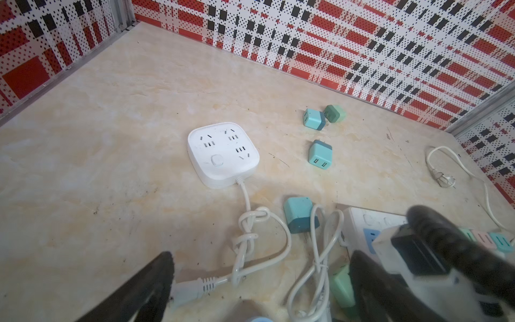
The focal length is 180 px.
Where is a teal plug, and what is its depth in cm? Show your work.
Pixel: (320, 150)
Opposite edges: (309, 149), (331, 159)
Apparent size = sqrt((331 - 309)**2 + (159 - 149)**2) = 24 px
Real size ~ 4.6 cm
Distance from the camera = focal length * real size / apparent size = 180 * 4.6 / 24 = 34.5 cm
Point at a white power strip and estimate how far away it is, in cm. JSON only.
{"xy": [365, 223], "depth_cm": 28.4}
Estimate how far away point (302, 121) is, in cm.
44.2
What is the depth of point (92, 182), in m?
0.23
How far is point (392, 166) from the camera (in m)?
0.45
